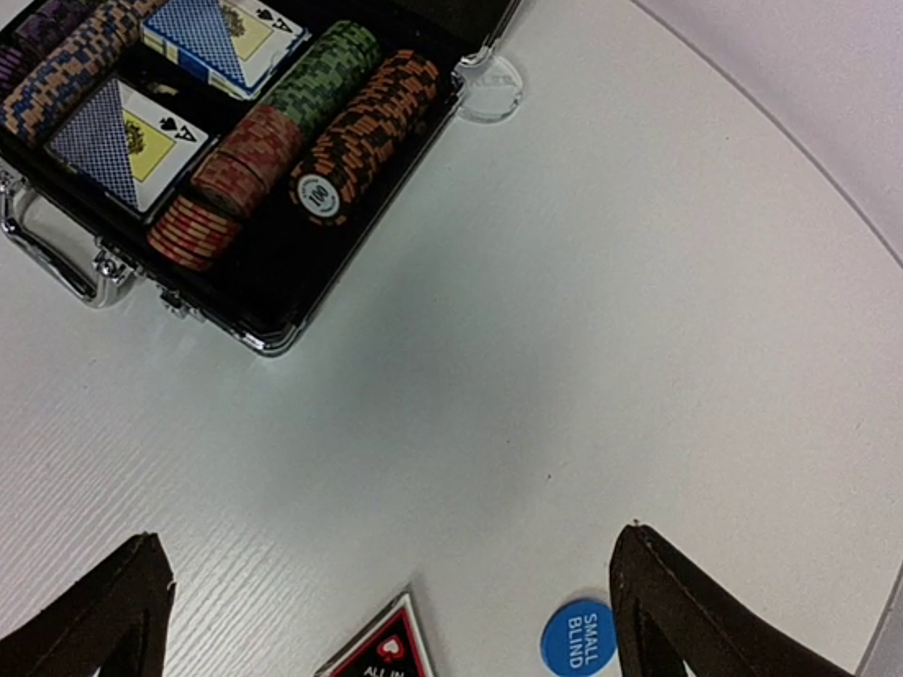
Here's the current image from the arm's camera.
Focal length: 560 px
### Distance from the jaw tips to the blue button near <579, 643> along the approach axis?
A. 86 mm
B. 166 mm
A.

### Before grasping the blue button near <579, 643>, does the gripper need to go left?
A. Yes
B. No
B.

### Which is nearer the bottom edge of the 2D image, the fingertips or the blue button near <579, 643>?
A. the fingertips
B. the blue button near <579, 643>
B.

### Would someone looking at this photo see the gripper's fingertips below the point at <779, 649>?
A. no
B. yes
A.

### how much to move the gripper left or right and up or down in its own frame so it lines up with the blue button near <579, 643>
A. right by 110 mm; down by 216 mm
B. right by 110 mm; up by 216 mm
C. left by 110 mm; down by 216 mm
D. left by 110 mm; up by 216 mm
A.

